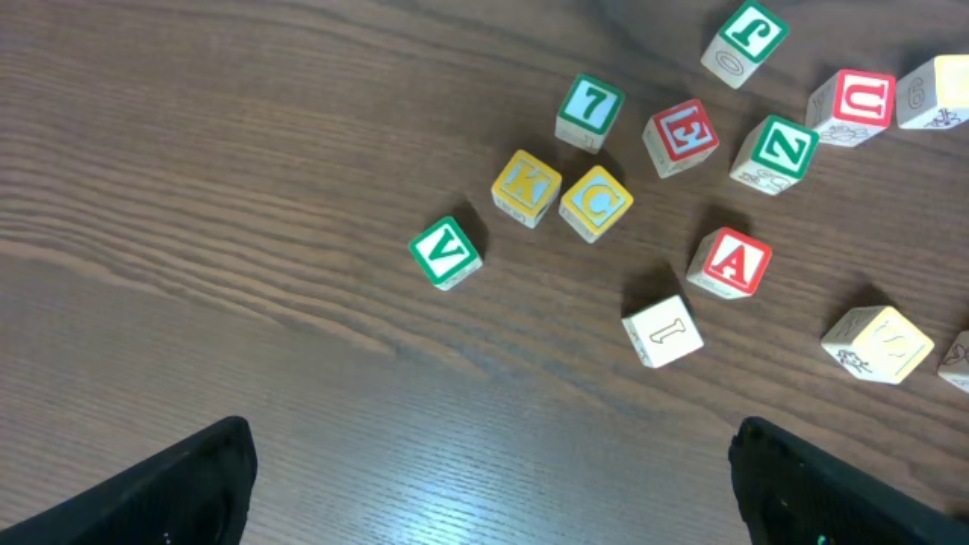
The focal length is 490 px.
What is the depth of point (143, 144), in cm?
33.5
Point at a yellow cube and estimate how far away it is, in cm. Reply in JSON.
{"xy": [597, 202], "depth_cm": 27.3}
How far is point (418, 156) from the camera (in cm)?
31.7
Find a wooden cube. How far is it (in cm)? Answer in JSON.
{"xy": [682, 138], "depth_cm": 27.3}
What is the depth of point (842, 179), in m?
0.293
